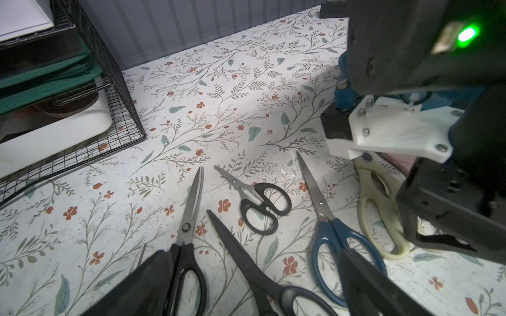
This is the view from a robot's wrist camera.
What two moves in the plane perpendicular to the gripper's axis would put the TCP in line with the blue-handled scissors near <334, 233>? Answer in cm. Right: 8.6 cm and down: 6.2 cm.
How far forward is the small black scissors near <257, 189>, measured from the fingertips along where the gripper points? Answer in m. 0.123 m.
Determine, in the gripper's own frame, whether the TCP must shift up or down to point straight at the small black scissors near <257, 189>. Down.
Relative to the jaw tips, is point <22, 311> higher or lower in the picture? Lower.
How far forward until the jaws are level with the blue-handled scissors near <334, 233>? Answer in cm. 7.0 cm.
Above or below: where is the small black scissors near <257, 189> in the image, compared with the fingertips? Above.
